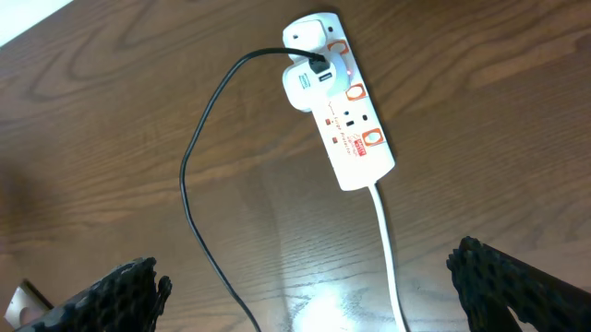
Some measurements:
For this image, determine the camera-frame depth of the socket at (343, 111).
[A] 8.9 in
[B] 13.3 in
B
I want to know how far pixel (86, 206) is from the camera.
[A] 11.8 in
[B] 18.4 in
B
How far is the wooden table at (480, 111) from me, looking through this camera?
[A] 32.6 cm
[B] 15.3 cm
A
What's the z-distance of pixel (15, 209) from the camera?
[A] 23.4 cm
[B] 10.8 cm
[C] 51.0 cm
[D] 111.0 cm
C
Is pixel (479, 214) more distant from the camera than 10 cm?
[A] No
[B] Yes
B
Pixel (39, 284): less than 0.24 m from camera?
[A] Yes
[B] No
B
